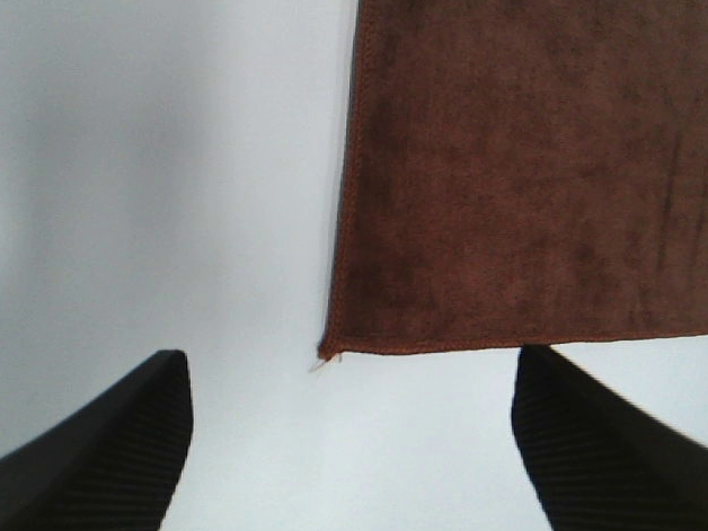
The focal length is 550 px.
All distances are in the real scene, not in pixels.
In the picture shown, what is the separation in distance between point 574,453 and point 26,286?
13.9cm

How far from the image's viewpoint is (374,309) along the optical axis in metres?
0.206

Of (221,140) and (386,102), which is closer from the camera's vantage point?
(221,140)

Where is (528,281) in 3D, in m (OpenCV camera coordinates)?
(0.076, 0.007, 0.244)

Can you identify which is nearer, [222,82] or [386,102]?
[222,82]

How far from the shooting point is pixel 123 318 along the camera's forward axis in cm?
16.4

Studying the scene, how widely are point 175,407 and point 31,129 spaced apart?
90 millimetres

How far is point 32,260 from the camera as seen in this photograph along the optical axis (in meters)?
0.151

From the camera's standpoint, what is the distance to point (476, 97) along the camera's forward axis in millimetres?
216

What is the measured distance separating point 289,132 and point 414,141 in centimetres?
5.0

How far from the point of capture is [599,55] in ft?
0.808

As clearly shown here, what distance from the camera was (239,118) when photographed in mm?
174

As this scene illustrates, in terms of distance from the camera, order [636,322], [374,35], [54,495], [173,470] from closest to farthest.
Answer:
[54,495] → [173,470] → [374,35] → [636,322]

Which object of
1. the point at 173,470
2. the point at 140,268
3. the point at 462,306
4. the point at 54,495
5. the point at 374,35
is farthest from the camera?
the point at 462,306

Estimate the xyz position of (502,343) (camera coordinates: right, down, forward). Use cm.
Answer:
(6.3, 3.3, 24.1)

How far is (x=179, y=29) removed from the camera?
0.162 meters

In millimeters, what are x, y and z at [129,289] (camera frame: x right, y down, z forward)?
(-66, 7, 164)

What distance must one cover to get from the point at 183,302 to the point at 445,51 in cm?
13.1

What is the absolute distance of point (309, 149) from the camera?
0.187 meters

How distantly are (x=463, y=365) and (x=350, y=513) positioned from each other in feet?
0.236

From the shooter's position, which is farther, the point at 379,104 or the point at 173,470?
the point at 379,104

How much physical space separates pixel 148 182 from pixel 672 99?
0.252m

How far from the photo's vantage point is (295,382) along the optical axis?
19.5 centimetres
